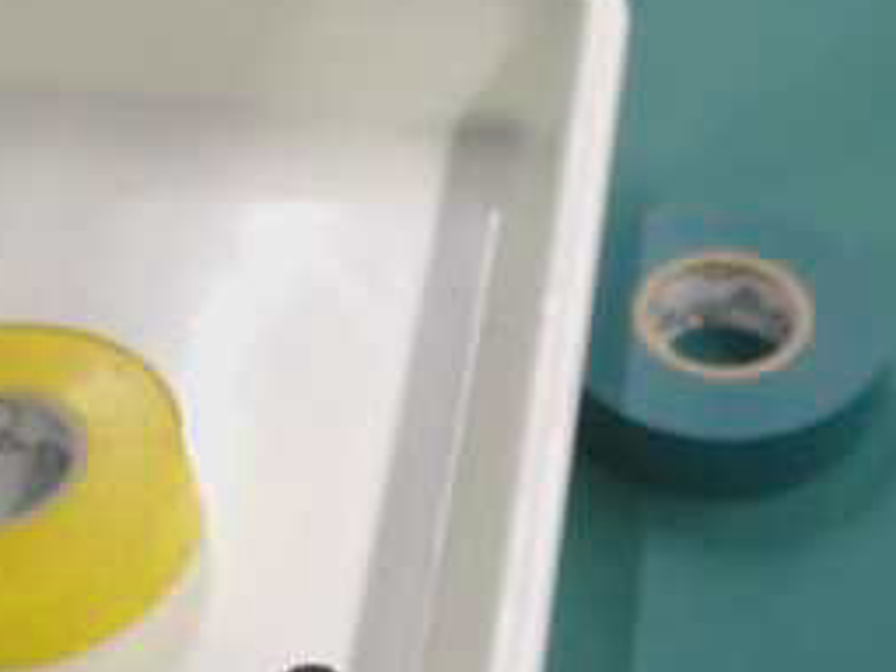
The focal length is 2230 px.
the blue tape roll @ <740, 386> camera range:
45.4 cm
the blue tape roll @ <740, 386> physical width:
5.3 cm
